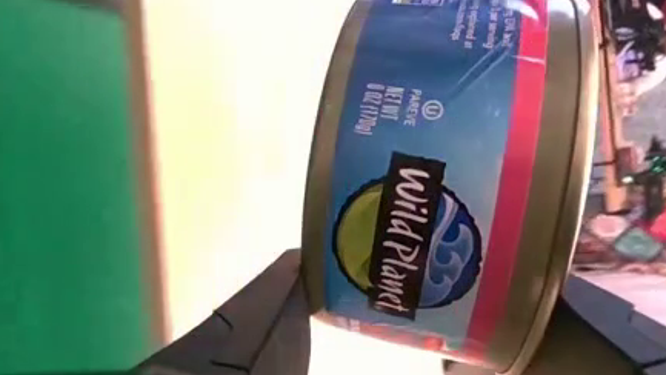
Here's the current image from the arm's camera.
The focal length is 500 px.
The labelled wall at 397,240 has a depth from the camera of 3.2 inches.
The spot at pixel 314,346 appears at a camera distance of 9.8 inches.
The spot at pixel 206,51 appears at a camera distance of 7.6 inches.
